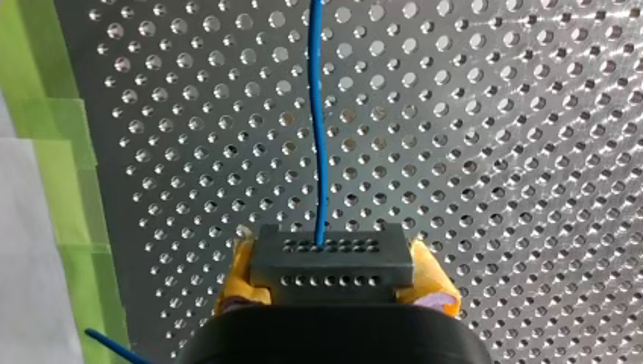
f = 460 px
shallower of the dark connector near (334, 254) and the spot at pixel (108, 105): the dark connector near (334, 254)
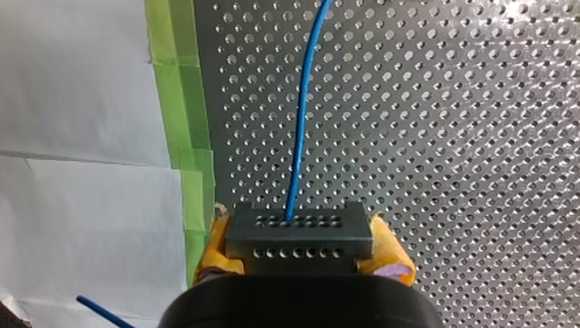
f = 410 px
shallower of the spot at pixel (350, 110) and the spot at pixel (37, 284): the spot at pixel (350, 110)
